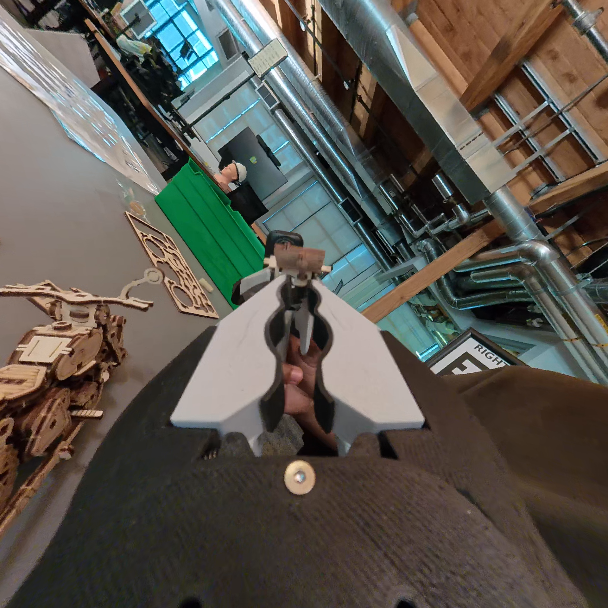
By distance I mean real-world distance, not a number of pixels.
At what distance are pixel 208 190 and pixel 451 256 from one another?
2943 mm

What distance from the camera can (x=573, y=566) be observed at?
0.144m

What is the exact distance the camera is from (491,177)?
2.237 m

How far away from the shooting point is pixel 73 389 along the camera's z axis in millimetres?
119

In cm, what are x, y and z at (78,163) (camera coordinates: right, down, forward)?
(-27.9, -17.4, 31.6)

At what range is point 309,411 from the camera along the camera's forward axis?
0.303m

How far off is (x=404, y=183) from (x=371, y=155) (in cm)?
79.1

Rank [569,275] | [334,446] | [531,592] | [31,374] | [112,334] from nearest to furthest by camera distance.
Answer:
[531,592] → [31,374] → [112,334] → [334,446] → [569,275]

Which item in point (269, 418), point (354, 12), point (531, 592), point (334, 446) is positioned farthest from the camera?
point (354, 12)

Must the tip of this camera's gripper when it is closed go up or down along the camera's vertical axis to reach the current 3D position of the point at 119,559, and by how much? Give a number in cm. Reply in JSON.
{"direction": "down", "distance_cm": 5.5}

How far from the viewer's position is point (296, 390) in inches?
10.93

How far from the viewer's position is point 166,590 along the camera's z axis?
0.038 m

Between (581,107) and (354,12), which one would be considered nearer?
(581,107)

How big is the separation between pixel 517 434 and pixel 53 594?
0.312 m

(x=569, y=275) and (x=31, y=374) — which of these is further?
(x=569, y=275)

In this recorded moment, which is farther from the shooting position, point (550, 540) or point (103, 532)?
point (550, 540)

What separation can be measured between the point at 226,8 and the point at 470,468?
7.671m

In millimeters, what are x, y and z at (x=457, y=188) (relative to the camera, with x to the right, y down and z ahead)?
(1652, -1243, 2747)

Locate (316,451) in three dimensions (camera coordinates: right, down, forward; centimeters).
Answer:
(1.7, 20.3, 35.1)

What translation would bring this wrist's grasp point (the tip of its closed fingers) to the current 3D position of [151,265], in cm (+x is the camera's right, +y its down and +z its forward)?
(-18.7, -3.3, 16.0)

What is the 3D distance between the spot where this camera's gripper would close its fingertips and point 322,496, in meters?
0.116

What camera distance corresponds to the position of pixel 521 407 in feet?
0.845

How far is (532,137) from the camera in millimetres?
2470

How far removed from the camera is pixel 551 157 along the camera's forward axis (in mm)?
2442

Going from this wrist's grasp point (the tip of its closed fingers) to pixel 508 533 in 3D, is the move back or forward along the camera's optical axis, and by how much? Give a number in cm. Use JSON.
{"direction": "back", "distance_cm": 10.7}

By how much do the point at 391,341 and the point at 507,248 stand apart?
2927 mm

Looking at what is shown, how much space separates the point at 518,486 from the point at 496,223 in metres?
3.313
